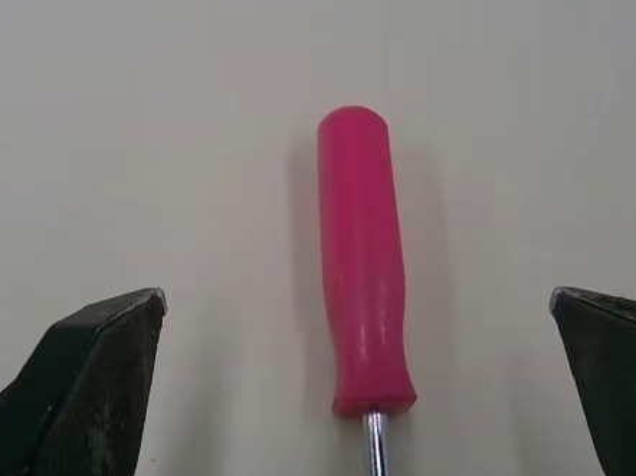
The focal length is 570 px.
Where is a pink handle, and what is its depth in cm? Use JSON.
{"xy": [360, 229], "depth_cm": 14.6}
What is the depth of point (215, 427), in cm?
13.7
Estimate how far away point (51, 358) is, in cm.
6.8
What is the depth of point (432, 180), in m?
0.18
